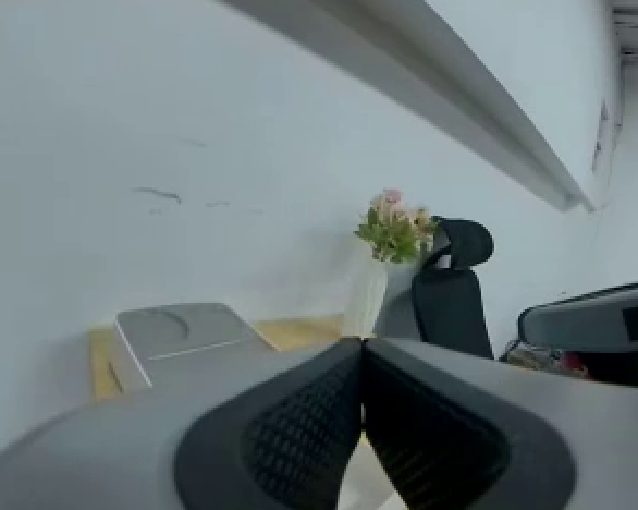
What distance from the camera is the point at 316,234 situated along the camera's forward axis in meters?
0.785

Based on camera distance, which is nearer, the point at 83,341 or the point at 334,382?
the point at 334,382

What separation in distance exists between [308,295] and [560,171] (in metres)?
1.707

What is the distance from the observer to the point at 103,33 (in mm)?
390

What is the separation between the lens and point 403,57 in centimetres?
75.1

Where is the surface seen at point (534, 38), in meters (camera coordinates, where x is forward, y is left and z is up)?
(0.837, -0.757, 0.744)

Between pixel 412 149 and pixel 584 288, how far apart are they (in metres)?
3.125

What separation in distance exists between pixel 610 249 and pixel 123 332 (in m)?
3.797

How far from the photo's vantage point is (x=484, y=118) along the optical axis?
3.575 feet

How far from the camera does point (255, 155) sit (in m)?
0.621

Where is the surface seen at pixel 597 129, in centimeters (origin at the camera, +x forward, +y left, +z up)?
(187.5, -216.0, 88.8)

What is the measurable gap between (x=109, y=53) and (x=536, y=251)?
2496mm

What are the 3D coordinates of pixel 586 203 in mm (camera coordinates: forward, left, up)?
(2359, -2395, 362)

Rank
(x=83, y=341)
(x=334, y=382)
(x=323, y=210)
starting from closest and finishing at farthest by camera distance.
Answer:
(x=334, y=382), (x=83, y=341), (x=323, y=210)

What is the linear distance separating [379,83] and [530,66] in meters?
0.634

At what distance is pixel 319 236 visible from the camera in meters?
0.793

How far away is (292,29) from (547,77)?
109.9 cm

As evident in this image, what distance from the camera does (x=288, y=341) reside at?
2.391 ft

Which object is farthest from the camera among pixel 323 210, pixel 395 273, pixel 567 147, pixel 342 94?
pixel 567 147

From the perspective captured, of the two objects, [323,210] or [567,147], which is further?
[567,147]

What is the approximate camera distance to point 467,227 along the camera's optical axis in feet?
3.322

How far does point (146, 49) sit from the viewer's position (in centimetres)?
43.6

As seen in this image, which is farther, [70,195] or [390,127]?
[390,127]
